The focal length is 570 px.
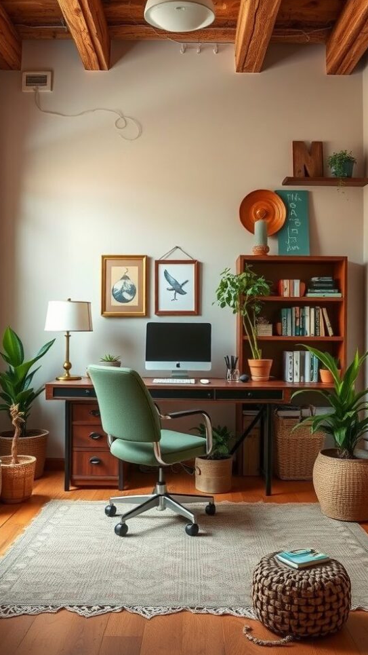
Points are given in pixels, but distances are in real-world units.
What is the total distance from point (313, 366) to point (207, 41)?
8.55 ft

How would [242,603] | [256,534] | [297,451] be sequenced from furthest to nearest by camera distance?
1. [297,451]
2. [256,534]
3. [242,603]

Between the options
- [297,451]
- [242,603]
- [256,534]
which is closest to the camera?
[242,603]

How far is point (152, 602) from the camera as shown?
89.9 inches

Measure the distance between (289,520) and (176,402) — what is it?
144cm

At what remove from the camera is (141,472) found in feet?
14.1

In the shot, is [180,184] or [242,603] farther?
[180,184]

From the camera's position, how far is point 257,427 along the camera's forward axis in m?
4.21

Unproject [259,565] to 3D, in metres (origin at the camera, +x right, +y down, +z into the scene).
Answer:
(0.29, 0.90, 2.17)

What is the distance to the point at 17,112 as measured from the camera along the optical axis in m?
4.46

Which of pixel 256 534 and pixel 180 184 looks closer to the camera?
pixel 256 534

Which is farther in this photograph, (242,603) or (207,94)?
(207,94)

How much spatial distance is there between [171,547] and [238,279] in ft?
6.27

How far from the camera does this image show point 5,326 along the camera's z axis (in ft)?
14.6

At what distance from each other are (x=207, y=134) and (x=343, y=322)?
5.84 feet

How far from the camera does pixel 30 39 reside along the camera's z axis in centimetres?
444

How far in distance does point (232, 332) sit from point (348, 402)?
1304mm

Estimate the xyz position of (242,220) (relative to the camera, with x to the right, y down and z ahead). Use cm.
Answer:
(45, -82, 437)

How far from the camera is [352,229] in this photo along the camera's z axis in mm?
4395

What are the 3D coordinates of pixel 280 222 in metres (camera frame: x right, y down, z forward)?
(0.73, -0.80, 4.35)

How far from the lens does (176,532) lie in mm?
3038

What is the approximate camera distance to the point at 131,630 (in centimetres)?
209

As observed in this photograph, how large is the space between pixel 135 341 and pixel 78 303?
592 mm
